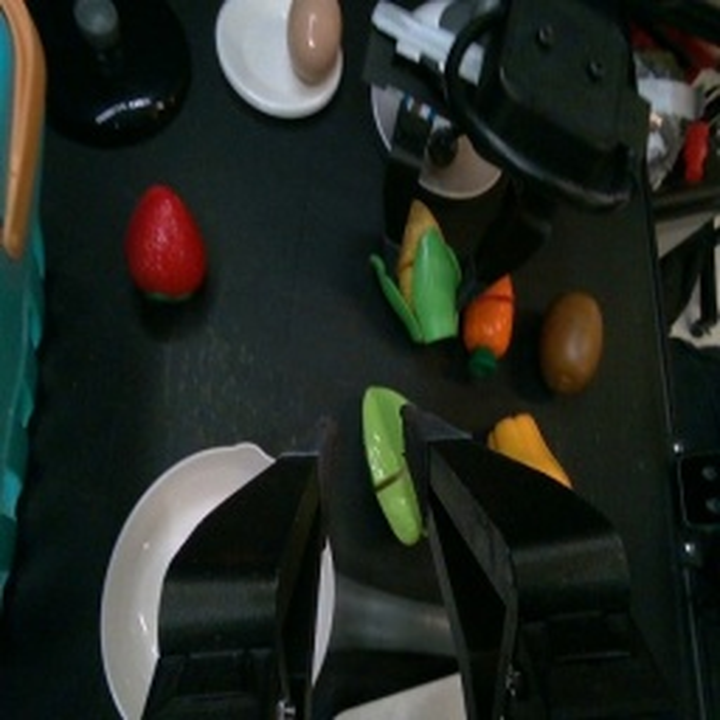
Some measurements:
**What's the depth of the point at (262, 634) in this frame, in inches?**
2.7 inches.

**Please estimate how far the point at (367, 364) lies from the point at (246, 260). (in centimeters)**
10.1 centimeters.

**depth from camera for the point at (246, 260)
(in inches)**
12.2 inches.

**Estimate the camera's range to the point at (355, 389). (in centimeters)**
30.7 centimeters.

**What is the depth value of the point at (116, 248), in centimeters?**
29.0 centimeters.

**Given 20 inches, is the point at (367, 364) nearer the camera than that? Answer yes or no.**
Yes.

